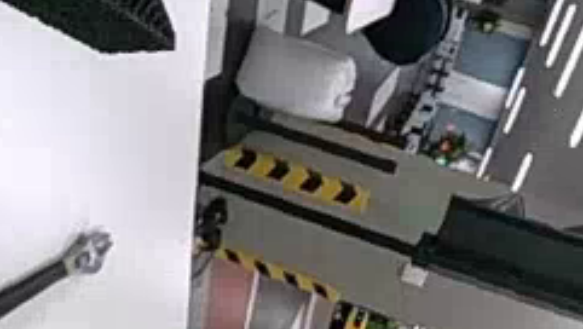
camera distance difference point (419, 301) vs point (100, 315) - 215 cm
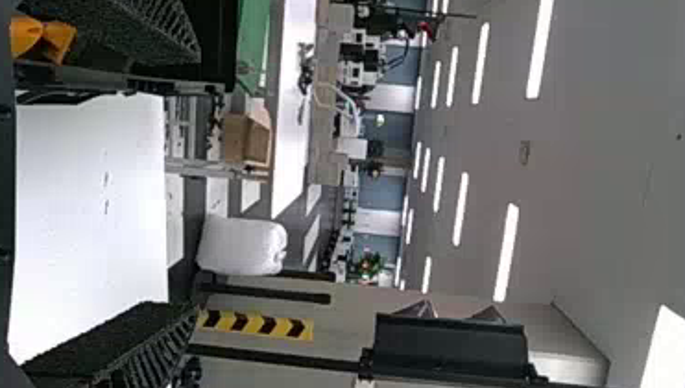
camera distance difference point (421, 174) vs point (242, 309) - 756 cm
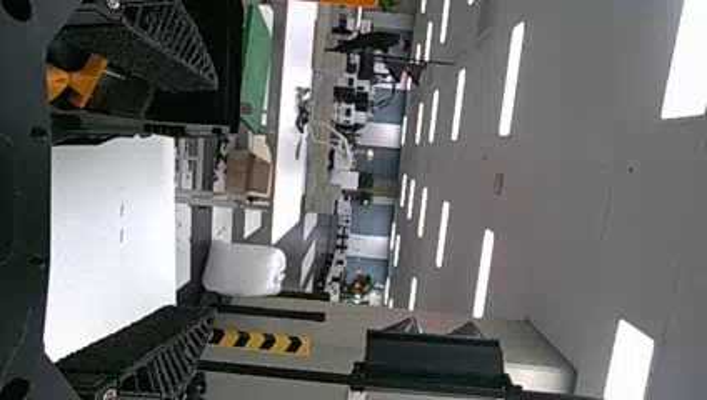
camera distance difference point (522, 279) vs point (606, 299) - 118 cm
